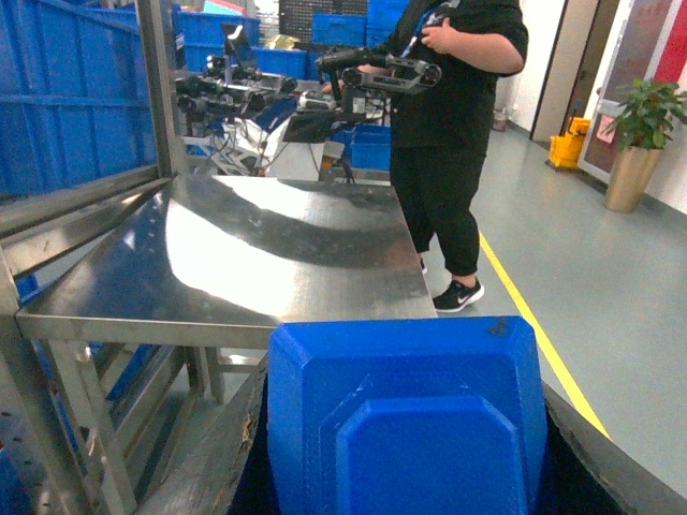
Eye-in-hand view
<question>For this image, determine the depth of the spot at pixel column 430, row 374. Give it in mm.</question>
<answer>65 millimeters.</answer>
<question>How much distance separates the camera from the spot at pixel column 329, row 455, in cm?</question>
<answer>6.3 centimeters.</answer>
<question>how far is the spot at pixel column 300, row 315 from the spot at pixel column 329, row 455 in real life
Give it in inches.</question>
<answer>20.6 inches.</answer>
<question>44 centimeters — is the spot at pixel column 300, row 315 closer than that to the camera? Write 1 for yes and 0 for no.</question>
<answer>0</answer>
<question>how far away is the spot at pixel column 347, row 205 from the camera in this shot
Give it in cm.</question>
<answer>96.5 centimeters.</answer>
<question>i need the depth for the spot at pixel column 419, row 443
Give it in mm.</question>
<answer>62 millimeters.</answer>
